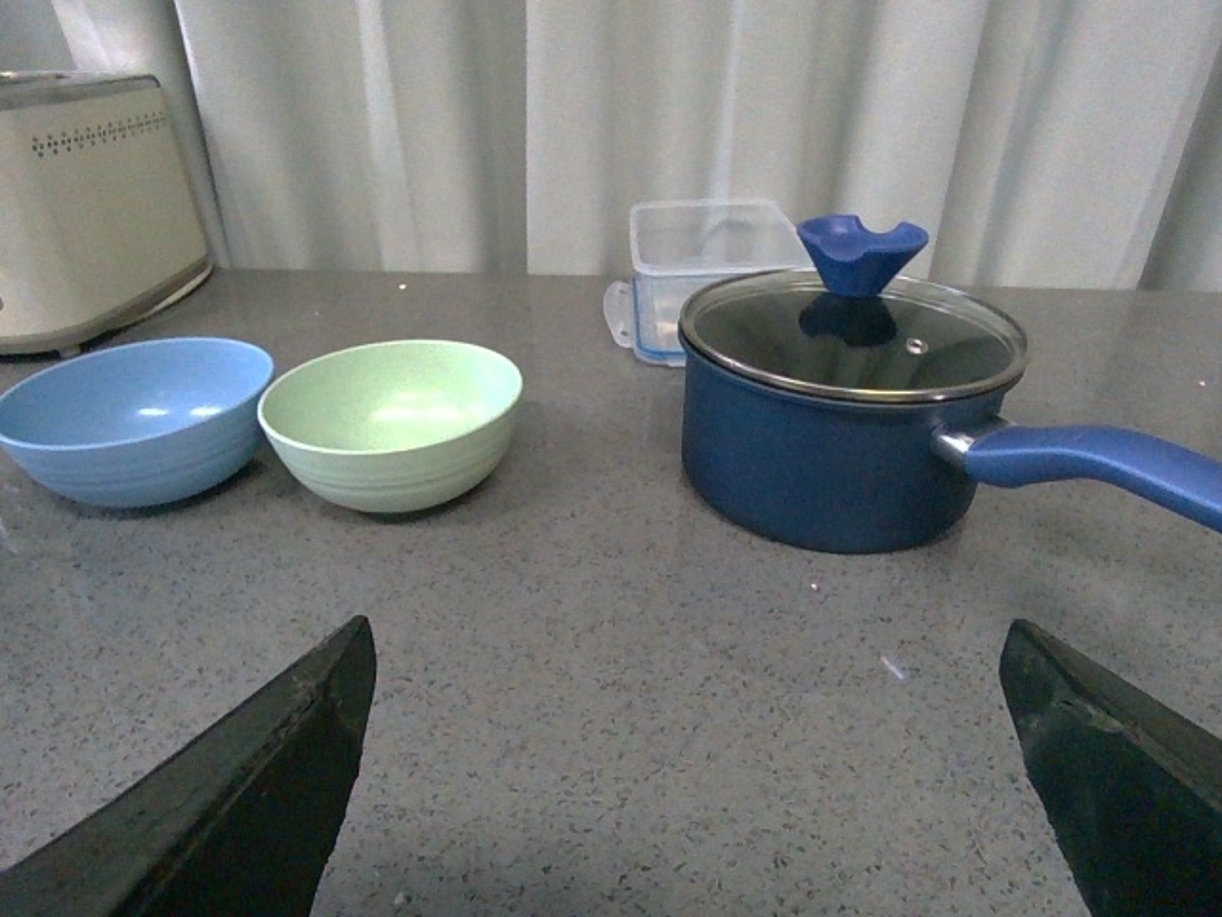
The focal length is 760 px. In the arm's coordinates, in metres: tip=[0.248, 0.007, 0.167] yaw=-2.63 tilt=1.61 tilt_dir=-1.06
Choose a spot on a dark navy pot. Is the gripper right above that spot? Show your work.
Dark navy pot: at (850, 413)
Spot straight below the gripper: below the image
Error right in the image ≈ 0.089 m
Error up in the image ≈ 0.214 m
Image right, in the arm's axes = (cos(yaw), sin(yaw)) = (cos(-2.63), sin(-2.63)) = (-0.872, -0.490)
Image up, in the arm's axes = (-sin(yaw), cos(yaw)) = (0.490, -0.872)
Move = error right × image right + error up × image up = 0.089 × (-0.872, -0.490) + 0.214 × (0.490, -0.872) = (0.027, -0.230) m
Target = tip + move = (0.248, 0.007) + (0.027, -0.230) = (0.275, -0.223) m
Length of the move = √(0.027² + (-0.230)²) = 0.232 m
Lined up (within 0.02 m)? 0.232 ≥ 0.02, so no
